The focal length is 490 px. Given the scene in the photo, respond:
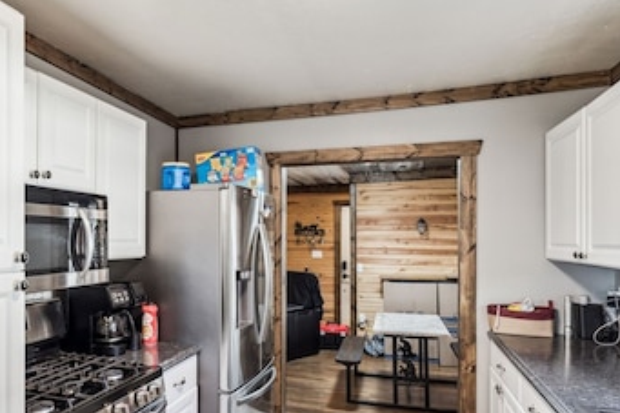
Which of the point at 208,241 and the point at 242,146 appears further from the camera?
the point at 242,146

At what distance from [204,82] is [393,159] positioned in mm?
1407

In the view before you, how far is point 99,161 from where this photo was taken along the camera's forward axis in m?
2.31

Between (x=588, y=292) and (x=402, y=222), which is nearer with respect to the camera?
(x=588, y=292)

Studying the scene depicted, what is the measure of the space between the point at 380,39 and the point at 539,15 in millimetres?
673

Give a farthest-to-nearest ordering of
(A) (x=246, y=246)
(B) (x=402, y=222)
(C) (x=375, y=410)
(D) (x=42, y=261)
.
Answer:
(B) (x=402, y=222), (C) (x=375, y=410), (A) (x=246, y=246), (D) (x=42, y=261)

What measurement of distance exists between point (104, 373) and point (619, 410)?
189 cm

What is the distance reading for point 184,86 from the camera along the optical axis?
3164mm

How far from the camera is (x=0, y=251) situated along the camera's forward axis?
128 centimetres

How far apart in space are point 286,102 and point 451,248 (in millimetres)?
3991

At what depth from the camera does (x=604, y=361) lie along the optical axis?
2.62m

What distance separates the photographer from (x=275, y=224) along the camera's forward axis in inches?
148

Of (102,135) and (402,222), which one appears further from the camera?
(402,222)

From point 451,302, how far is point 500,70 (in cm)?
405

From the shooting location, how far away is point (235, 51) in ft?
8.75

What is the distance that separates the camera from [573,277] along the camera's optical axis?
11.2ft

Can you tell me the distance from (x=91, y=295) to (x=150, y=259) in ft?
1.64

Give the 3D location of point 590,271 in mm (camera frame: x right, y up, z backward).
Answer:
(1669, -431, -3407)

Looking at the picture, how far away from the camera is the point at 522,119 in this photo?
3.53m

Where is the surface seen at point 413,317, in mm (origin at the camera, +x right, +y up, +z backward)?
(1073, -1242, -5611)

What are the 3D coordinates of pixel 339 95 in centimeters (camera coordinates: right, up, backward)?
(16, 75, -357)

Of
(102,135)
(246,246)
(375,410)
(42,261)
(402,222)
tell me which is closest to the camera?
(42,261)

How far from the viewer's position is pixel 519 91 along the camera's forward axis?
11.5ft
